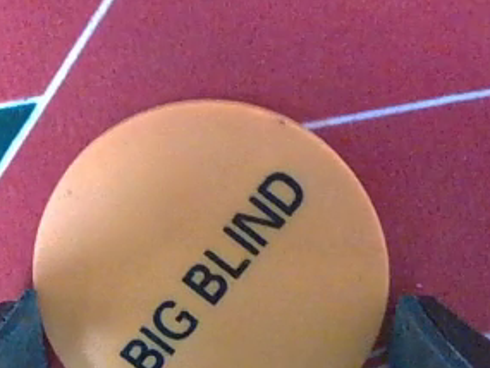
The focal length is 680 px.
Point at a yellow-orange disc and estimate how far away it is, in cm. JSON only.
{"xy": [212, 272], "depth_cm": 9.0}
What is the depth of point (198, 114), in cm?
8.9
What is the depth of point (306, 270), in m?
0.090
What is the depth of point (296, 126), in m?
0.089
